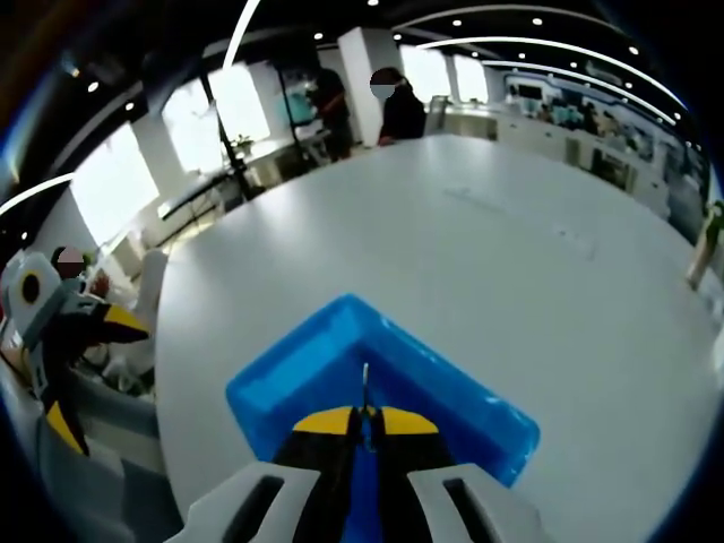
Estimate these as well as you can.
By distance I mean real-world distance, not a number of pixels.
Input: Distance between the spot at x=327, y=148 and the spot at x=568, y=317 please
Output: 2422 millimetres.
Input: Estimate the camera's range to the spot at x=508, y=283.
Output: 237 millimetres.
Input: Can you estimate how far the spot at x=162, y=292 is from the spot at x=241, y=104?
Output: 3937 millimetres.
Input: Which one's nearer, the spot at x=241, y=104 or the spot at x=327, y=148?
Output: The spot at x=327, y=148.
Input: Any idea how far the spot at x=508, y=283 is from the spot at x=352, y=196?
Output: 357 millimetres.
